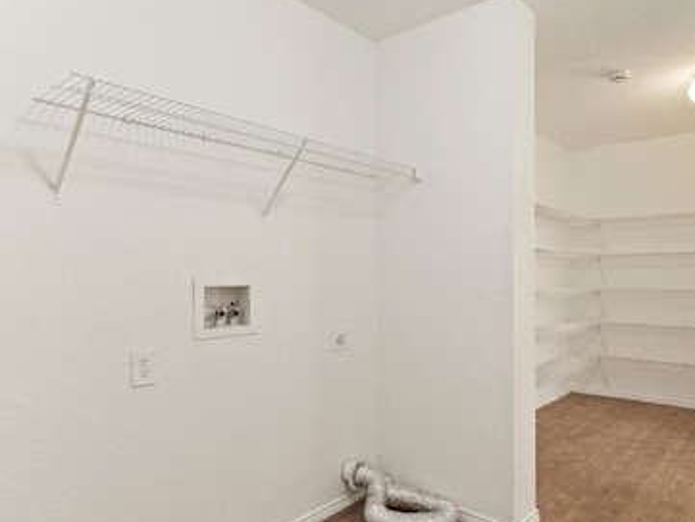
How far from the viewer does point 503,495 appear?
2162mm

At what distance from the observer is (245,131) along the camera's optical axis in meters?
2.14

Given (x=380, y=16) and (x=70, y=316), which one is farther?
(x=380, y=16)

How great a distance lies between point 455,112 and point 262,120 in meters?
0.87

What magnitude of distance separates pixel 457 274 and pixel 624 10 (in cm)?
149

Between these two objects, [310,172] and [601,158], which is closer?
[310,172]

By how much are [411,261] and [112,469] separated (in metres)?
1.46

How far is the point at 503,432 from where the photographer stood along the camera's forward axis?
216 cm

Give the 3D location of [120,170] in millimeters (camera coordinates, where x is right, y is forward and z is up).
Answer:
(-747, 1891, 309)

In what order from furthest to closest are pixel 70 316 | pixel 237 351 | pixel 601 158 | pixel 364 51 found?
pixel 601 158 > pixel 364 51 > pixel 237 351 > pixel 70 316

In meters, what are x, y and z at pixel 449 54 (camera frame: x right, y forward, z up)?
(0.50, 2.39, 0.99)

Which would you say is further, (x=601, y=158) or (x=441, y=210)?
(x=601, y=158)

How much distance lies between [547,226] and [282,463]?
3.23 m

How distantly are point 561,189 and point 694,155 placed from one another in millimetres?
1174

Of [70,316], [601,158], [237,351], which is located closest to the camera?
[70,316]

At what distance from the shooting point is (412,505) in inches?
93.3

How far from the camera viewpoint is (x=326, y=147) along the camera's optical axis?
2354 millimetres

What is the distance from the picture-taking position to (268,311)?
2.27 metres

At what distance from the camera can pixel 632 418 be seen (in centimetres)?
376

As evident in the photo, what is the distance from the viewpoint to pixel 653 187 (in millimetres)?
4275

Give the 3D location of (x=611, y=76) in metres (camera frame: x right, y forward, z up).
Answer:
(1.67, 2.97, 1.17)

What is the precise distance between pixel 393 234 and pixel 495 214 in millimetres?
593

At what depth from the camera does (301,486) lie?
2.36 metres
